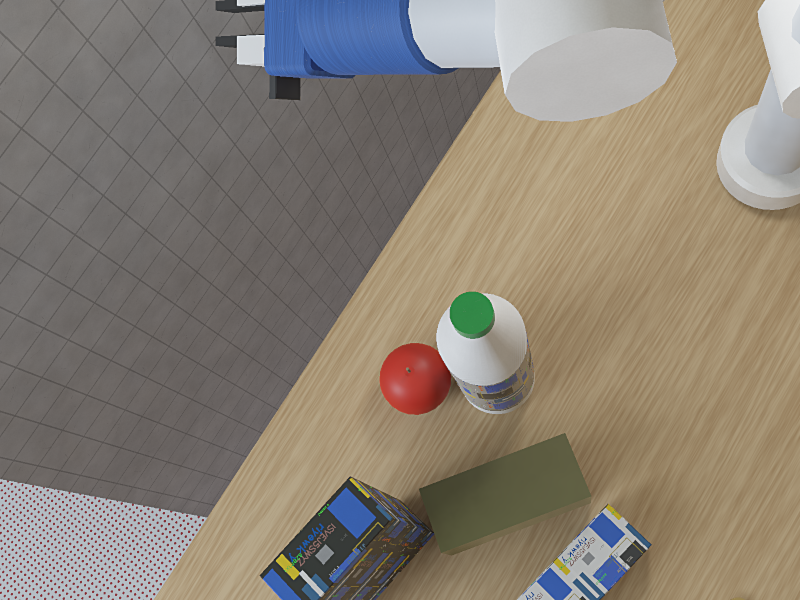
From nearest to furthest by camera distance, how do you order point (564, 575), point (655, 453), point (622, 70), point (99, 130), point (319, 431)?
point (622, 70) < point (564, 575) < point (655, 453) < point (319, 431) < point (99, 130)

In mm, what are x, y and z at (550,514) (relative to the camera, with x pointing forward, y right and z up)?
(736, 120, -171)

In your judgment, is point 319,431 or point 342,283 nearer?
point 319,431

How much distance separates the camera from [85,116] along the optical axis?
2.970ft

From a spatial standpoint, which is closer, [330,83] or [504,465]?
[504,465]

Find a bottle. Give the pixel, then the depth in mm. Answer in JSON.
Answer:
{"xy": [487, 351], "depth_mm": 650}

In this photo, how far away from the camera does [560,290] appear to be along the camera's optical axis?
2.714ft

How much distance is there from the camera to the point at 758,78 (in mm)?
851

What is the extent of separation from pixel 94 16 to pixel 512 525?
586mm

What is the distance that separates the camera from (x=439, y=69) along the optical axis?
43.7cm

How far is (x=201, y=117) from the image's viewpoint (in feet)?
3.501

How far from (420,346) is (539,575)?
212mm

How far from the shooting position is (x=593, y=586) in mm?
715

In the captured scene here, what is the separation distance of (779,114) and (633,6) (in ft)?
1.333

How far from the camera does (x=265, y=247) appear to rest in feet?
4.451

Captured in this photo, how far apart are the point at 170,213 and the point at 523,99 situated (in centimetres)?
79.5

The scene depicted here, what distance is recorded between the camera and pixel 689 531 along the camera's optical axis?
0.748 meters

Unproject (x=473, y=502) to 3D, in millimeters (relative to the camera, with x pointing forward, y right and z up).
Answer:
(726, 58, -159)
